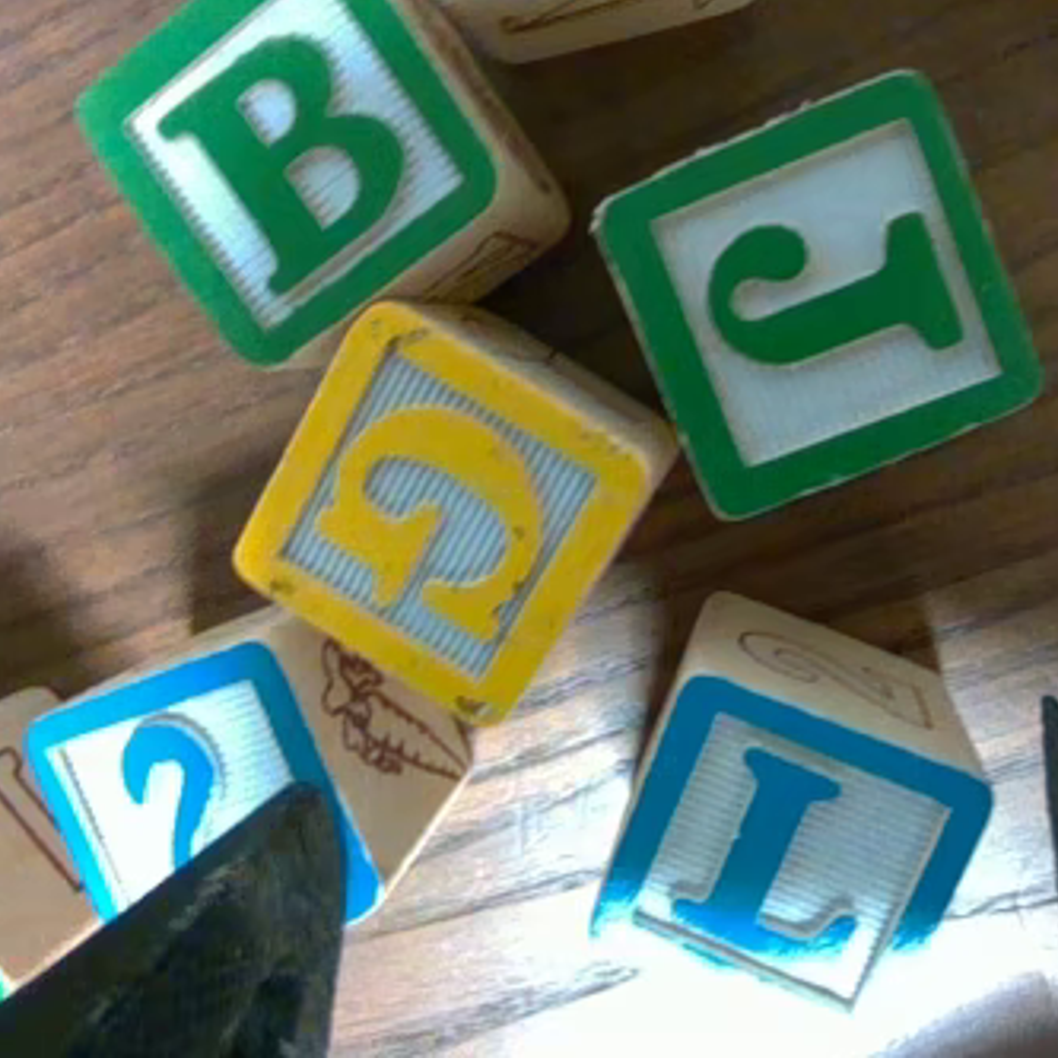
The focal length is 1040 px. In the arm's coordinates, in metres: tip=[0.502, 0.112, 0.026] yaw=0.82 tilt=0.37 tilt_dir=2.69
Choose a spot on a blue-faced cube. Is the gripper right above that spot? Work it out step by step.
Blue-faced cube: pixel (814, 799)
Going straight down, the gripper lands at: (665, 858)
Error right in the image ≈ 0.014 m
Error up in the image ≈ 0.006 m
Image right, in the arm's axes = (cos(yaw), sin(yaw)) = (cos(0.82), sin(0.82)) = (0.682, 0.731)
Image up, in the arm's axes = (-sin(yaw), cos(yaw)) = (-0.731, 0.682)
Move = error right * image right + error up * image up = 0.014 * (0.682, 0.731) + 0.006 * (-0.731, 0.682) = (0.005, 0.014) m
Target = tip + move = (0.502, 0.112) + (0.005, 0.014) = (0.507, 0.126) m
Length of the move = sqrt(0.005^2 + 0.014^2) = 0.015 m
Lined up (within 0.02 m)? 0.015 < 0.02, so yes
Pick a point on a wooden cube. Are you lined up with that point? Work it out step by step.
Wooden cube: pixel (799, 249)
Going straight down, the gripper lands at: (665, 858)
Error right in the image ≈ 0.011 m
Error up in the image ≈ 0.054 m
Image right, in the arm's axes = (cos(yaw), sin(yaw)) = (cos(0.82), sin(0.82)) = (0.682, 0.731)
Image up, in the arm's axes = (-sin(yaw), cos(yaw)) = (-0.731, 0.682)
Move = error right * image right + error up * image up = 0.011 * (0.682, 0.731) + 0.054 * (-0.731, 0.682) = (-0.032, 0.045) m
Target = tip + move = (0.502, 0.112) + (-0.032, 0.045) = (0.470, 0.157) m
Length of the move = sqrt((-0.032)^2 + 0.045^2) = 0.055 m
Lined up (within 0.02 m)? 0.055 >= 0.02, so no
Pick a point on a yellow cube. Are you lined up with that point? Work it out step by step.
Yellow cube: pixel (474, 465)
Going straight down, the gripper lands at: (665, 858)
Error right in the image ≈ -0.017 m
Error up in the image ≈ 0.036 m
Image right, in the arm's axes = (cos(yaw), sin(yaw)) = (cos(0.82), sin(0.82)) = (0.682, 0.731)
Image up, in the arm's axes = (-sin(yaw), cos(yaw)) = (-0.731, 0.682)
Move = error right * image right + error up * image up = -0.017 * (0.682, 0.731) + 0.036 * (-0.731, 0.682) = (-0.038, 0.012) m
Target = tip + move = (0.502, 0.112) + (-0.038, 0.012) = (0.464, 0.124) m
Length of the move = sqrt((-0.038)^2 + 0.012^2) = 0.040 m
Lined up (within 0.02 m)? 0.040 >= 0.02, so no
